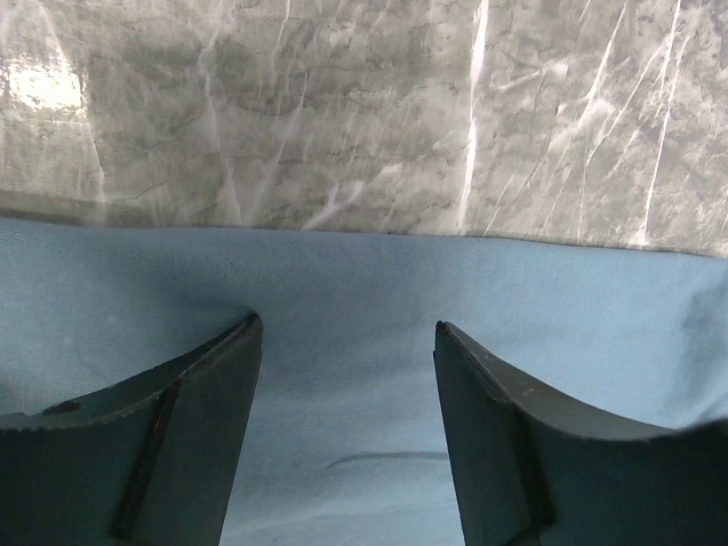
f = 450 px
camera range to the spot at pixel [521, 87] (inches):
6.5
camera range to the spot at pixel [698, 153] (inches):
8.6
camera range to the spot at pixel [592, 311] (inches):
8.8
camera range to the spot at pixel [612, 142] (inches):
7.6
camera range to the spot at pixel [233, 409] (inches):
4.8
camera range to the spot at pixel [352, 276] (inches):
6.3
